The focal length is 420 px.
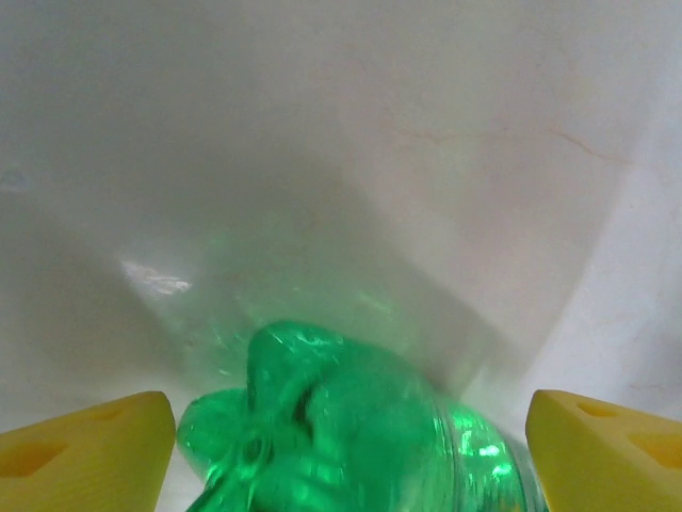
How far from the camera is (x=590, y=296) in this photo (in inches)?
6.30

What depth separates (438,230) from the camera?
11.4 cm

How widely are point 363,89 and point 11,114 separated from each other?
0.204ft

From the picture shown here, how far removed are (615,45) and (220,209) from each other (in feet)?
0.350

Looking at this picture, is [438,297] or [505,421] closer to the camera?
[438,297]

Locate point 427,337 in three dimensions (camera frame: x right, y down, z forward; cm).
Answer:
(2.7, 2.6, 13.4)

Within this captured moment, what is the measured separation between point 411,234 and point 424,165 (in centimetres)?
1.8

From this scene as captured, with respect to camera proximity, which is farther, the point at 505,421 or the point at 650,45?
the point at 505,421

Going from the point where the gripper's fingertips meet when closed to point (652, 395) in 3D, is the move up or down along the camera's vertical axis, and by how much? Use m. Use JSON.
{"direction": "down", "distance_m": 0.045}

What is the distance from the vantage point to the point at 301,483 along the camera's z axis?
81 millimetres

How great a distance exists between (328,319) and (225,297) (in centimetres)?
2.9

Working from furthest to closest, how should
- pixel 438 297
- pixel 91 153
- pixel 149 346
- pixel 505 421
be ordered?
1. pixel 505 421
2. pixel 438 297
3. pixel 149 346
4. pixel 91 153

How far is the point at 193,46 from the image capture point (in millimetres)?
71

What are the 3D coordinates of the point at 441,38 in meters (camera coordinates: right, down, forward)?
(0.021, -0.046, 0.088)

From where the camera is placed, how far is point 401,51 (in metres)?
0.086

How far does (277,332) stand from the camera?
0.108 meters

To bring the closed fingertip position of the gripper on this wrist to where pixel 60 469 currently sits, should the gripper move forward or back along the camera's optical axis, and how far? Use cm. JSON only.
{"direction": "back", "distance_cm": 3.2}

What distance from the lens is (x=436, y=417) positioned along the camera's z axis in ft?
0.353

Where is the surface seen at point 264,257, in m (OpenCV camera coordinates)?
(-0.018, 0.000, 0.097)

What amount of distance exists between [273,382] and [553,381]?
0.140m

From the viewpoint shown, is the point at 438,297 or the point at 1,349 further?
the point at 438,297

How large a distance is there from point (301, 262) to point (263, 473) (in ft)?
0.150

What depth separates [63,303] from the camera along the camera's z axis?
84 mm

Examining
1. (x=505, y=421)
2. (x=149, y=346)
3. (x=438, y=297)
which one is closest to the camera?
(x=149, y=346)

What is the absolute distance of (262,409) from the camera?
92 millimetres

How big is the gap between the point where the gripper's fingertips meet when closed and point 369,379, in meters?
0.013

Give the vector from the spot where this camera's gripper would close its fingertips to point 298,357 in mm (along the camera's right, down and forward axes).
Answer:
(-12, -10, 9)
